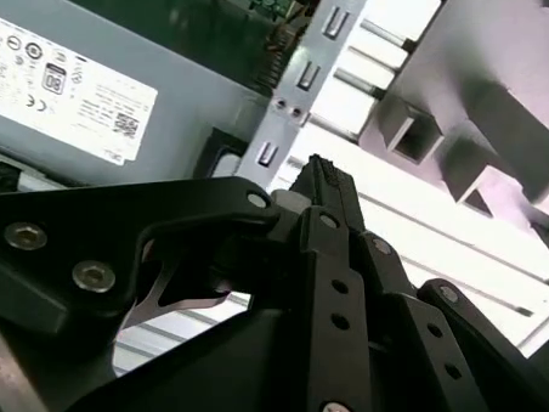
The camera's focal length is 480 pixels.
Is it the surface at <362, 51> or the surface at <283, 148> that's farther from the camera? Use a full sentence.
Answer:
Between the surface at <283, 148> and the surface at <362, 51>, the one that lies farther from the camera is the surface at <362, 51>.
How far is the surface at <283, 148> located from the surface at <143, 376>? Use a full sentence.
Answer:
The 3D distance between the surface at <283, 148> and the surface at <143, 376> comes to 146 millimetres.
How far are the surface at <519, 363> and the surface at <286, 152> from each other? Use a full sentence.
Answer:
The direct distance between the surface at <519, 363> and the surface at <286, 152> works out to 127 millimetres.
